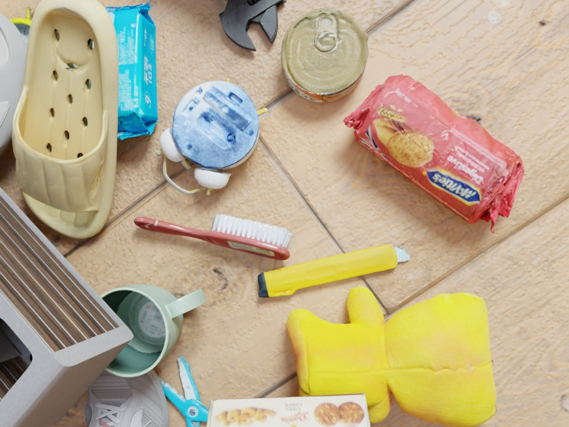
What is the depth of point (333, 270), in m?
0.585
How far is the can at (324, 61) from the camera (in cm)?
58.3
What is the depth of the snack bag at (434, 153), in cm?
54.7
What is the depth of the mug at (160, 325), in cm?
58.1
